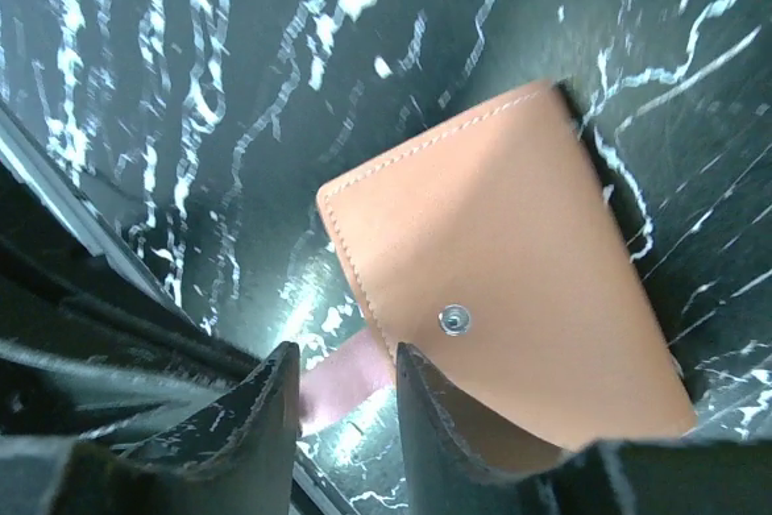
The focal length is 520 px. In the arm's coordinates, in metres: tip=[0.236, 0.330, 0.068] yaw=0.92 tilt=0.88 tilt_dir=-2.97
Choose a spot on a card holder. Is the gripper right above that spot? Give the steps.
Card holder: pixel (480, 248)
Where the gripper would land: (377, 343)
Offset right in the picture ≈ 0.024 m
Offset up in the picture ≈ 0.031 m
Picture right, in the arm's axes = (cos(yaw), sin(yaw)) = (cos(0.92), sin(0.92)) = (0.606, 0.796)
Picture up, in the arm's axes = (-sin(yaw), cos(yaw)) = (-0.796, 0.606)
Move = offset right · picture right + offset up · picture up = 0.024 · (0.606, 0.796) + 0.031 · (-0.796, 0.606) = (-0.010, 0.038) m
New position = tip + move = (0.236, 0.330) + (-0.010, 0.038) = (0.226, 0.368) m
Length of the move = √((-0.010)² + 0.038²) = 0.039 m
Lined up (within 0.02 m)? 0.039 ≥ 0.02, so no
